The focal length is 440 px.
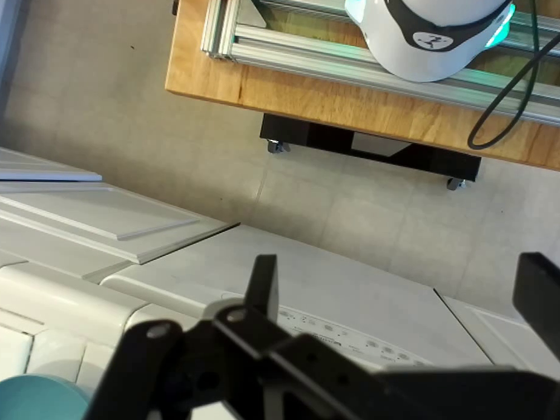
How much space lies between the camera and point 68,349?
0.460m

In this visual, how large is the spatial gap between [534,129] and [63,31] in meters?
1.481

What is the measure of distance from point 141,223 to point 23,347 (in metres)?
0.439

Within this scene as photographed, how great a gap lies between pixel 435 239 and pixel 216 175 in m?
0.716

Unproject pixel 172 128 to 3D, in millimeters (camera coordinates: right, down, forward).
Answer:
(-341, -261, 1460)

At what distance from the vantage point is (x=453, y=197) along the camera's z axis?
4.326 feet

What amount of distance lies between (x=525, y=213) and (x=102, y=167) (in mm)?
1345

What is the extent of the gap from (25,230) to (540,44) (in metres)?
0.723

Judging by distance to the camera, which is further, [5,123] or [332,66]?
[5,123]

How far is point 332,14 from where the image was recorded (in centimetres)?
56.5

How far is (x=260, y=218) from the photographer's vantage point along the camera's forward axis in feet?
4.655

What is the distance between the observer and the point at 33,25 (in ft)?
4.992

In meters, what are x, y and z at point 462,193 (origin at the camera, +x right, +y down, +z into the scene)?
(0.556, -0.049, 1.313)

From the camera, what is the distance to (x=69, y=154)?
152.5 cm

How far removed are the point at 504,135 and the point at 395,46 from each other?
18.5 centimetres

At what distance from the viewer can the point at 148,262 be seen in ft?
2.123

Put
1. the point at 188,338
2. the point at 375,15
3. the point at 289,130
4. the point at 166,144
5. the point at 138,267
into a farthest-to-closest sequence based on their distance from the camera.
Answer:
the point at 166,144 → the point at 289,130 → the point at 138,267 → the point at 375,15 → the point at 188,338

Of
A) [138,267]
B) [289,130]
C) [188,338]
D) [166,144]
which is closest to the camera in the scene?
[188,338]

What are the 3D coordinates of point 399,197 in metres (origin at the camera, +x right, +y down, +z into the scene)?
(0.368, -0.038, 1.344)

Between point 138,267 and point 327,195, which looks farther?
point 327,195

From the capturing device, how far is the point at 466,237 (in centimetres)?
131.6

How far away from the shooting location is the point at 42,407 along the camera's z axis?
0.440m

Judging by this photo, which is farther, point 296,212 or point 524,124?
point 296,212
